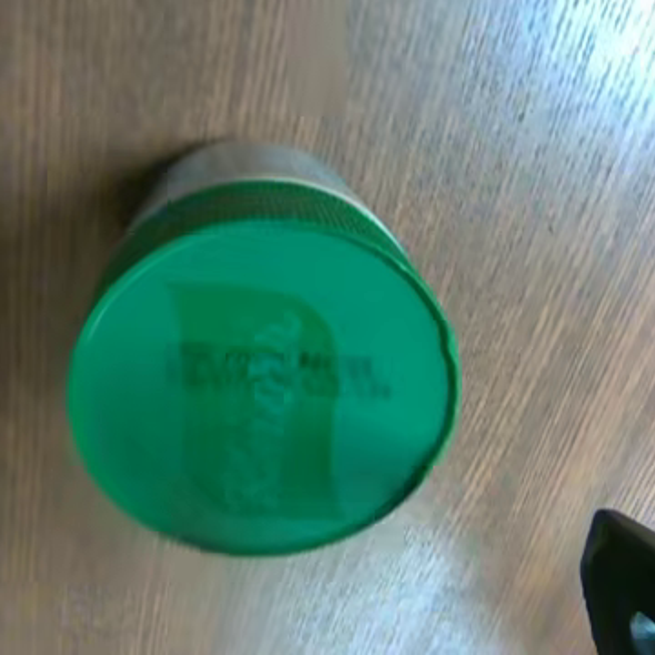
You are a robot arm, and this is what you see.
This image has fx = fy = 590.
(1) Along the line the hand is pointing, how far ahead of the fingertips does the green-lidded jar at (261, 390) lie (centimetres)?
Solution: 1.2 cm
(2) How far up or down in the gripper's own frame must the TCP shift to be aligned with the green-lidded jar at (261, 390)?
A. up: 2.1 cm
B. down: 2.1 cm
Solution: A. up: 2.1 cm
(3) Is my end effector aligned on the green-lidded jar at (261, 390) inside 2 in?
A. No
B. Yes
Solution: B. Yes
